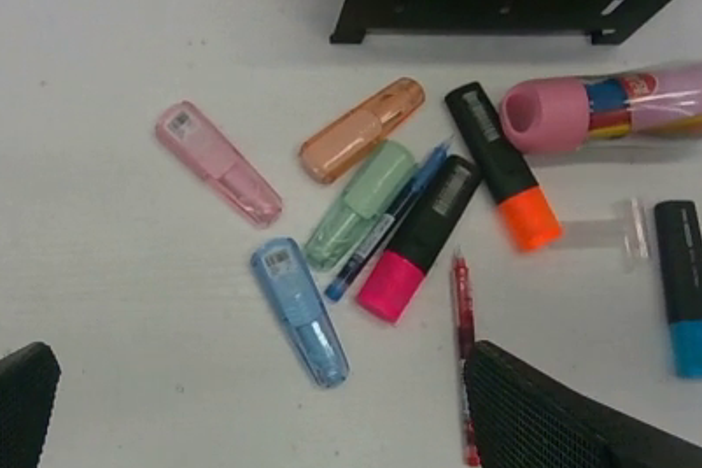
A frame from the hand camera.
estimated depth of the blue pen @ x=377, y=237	15.1 inches
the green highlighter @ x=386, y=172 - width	1.0 inches
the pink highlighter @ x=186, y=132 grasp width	1.0 inches
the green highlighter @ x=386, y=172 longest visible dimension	3.4 inches
